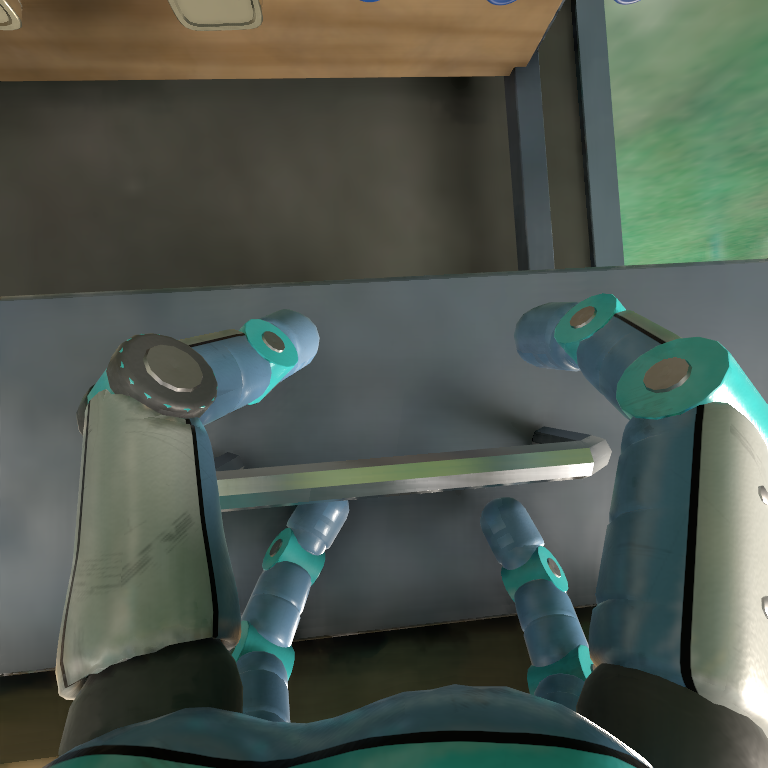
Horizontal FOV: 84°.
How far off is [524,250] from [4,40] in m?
0.715

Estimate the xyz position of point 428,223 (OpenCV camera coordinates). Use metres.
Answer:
(0.073, -0.264, 0.700)

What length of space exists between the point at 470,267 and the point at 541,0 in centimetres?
33.5

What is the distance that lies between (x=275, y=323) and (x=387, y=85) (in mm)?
768

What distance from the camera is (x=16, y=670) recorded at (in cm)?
13.6

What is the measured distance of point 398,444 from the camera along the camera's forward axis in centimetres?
14.7

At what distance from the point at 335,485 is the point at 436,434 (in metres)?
0.055

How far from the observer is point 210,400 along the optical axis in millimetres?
66

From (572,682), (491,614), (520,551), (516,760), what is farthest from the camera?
(491,614)

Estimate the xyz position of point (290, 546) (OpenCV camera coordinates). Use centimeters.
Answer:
(-2.7, 4.7, 12.3)

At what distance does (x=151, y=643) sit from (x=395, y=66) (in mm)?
740

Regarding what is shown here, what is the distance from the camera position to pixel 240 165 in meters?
0.677

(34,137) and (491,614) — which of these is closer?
(491,614)

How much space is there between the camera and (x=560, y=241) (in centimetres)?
71.8

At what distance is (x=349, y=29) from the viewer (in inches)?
21.18

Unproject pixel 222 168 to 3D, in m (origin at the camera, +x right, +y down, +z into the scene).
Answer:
(-0.256, -0.342, 0.674)

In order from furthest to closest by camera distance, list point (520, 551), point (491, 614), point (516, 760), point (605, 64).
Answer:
1. point (605, 64)
2. point (491, 614)
3. point (520, 551)
4. point (516, 760)

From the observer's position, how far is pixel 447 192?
70.4 cm

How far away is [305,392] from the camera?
14.5 cm

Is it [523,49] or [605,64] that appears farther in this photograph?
[605,64]

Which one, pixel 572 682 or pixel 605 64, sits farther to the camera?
pixel 605 64

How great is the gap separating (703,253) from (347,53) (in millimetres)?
2827

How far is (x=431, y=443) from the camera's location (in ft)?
0.486
